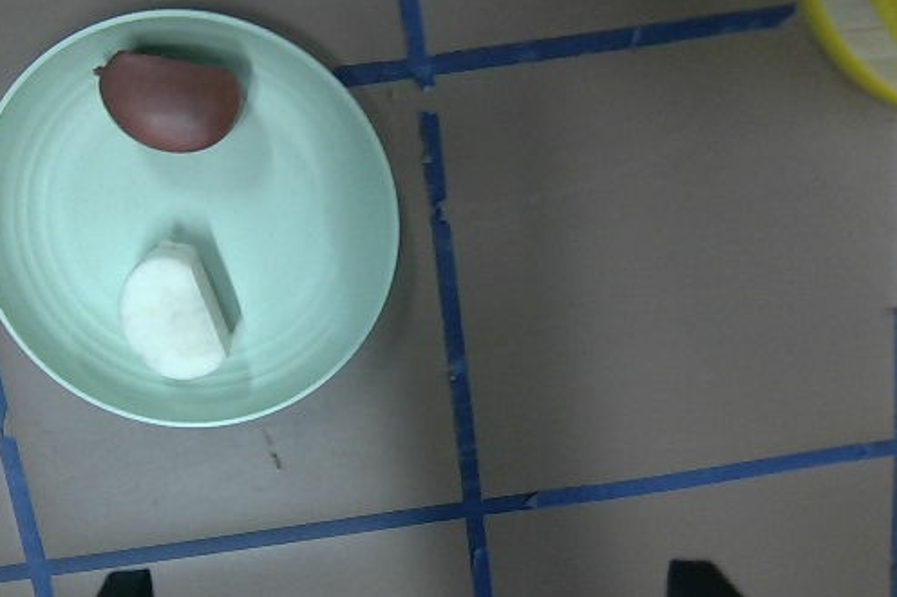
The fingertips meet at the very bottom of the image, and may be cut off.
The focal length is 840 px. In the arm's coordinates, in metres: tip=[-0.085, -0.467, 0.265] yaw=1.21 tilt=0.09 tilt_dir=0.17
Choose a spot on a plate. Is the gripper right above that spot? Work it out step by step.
Plate: pixel (288, 212)
Where the gripper would land: (345, 307)
Offset right in the image: about -0.027 m
Offset up in the image: about 0.046 m
Image right, in the arm's axes = (cos(yaw), sin(yaw)) = (cos(1.21), sin(1.21)) = (0.353, 0.936)
Image up, in the arm's axes = (-sin(yaw), cos(yaw)) = (-0.936, 0.353)
Move = offset right * image right + offset up * image up = -0.027 * (0.353, 0.936) + 0.046 * (-0.936, 0.353) = (-0.053, -0.009) m
Goal = tip + move = (-0.085, -0.467) + (-0.053, -0.009) = (-0.138, -0.476) m
Distance to move = sqrt((-0.053)^2 + (-0.009)^2) = 0.054 m
Lined up (within 0.02 m)? 0.054 >= 0.02, so no
